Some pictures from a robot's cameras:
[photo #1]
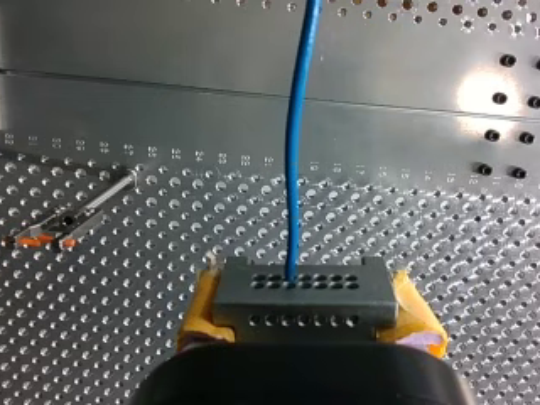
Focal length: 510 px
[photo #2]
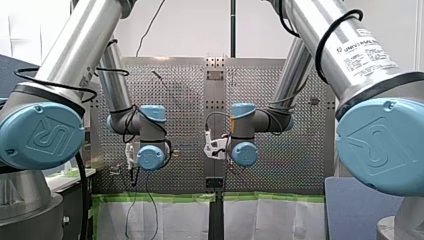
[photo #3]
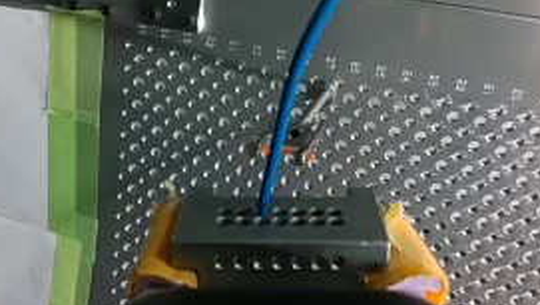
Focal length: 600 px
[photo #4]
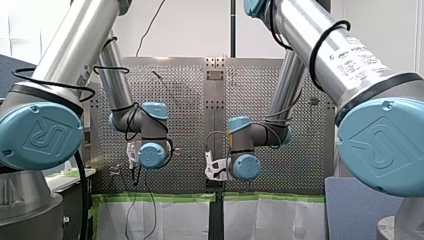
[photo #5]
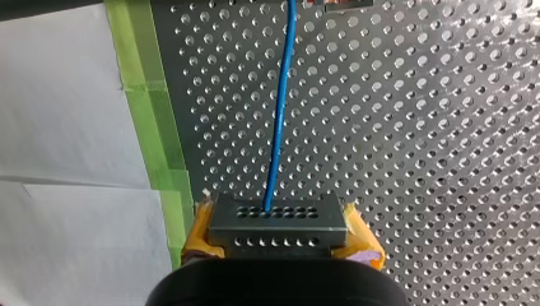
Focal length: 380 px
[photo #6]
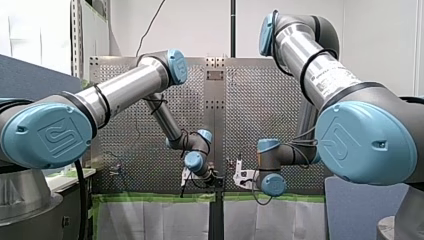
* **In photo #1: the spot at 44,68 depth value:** 427 mm
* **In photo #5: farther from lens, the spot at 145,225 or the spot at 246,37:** the spot at 145,225
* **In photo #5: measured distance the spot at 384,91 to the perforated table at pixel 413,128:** 46 mm
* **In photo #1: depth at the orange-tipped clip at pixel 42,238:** 296 mm
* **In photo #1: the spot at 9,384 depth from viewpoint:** 517 mm
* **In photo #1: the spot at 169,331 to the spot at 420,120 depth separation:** 65 mm
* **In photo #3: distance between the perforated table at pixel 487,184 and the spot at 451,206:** 33 mm
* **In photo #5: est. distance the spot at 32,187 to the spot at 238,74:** 323 mm
